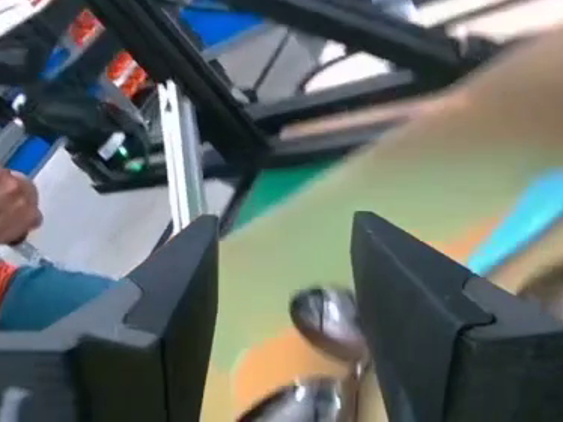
> How far in front of the end effector tip, along its axis, is the blue handle at <550, 196>? No need to be exact. Write numbers in words.
Four inches
> Is the blue handle at <550, 196> found on the right side of the jaws from the camera's view?
Yep
